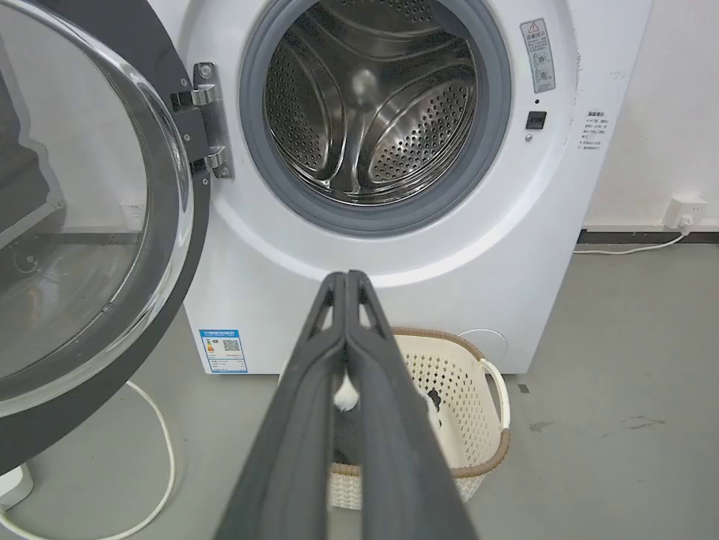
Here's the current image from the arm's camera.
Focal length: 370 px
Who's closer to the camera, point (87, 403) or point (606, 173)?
Point (87, 403)
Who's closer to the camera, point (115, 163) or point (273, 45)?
Point (115, 163)
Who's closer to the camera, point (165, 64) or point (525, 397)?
Point (165, 64)
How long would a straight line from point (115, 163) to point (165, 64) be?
About 117 mm
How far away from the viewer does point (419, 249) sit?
About 557 mm
